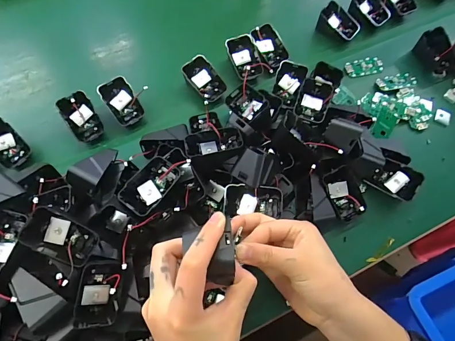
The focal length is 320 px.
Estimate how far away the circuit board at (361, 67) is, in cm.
53.2
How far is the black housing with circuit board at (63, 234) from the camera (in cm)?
33.4
